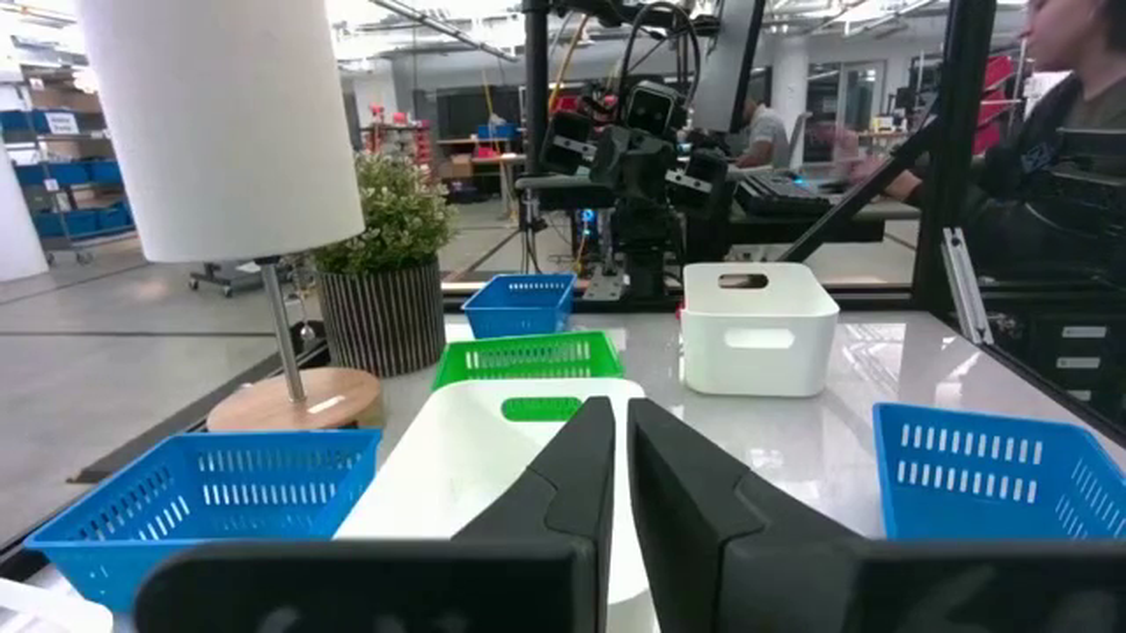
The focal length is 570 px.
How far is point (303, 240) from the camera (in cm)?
40.6
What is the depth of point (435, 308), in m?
0.64
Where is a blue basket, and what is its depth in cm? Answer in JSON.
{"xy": [220, 484], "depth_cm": 40.1}
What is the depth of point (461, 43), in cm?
378.8
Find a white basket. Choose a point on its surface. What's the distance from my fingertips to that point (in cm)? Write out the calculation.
Where the fingertips would meet: pixel (620, 421), depth ≈ 11.0 cm
White basket: pixel (745, 359), depth ≈ 54.6 cm
Forward = object depth − fingertip depth = 54.6 − 11.0 = 43.6 cm
Right of the fingertips ≈ 16.0 cm
Down from the fingertips ≈ 1.7 cm
Total distance = √(forward² + right² + down²) = √(43.6² + 16.0² + 1.7²) = 46.5 cm
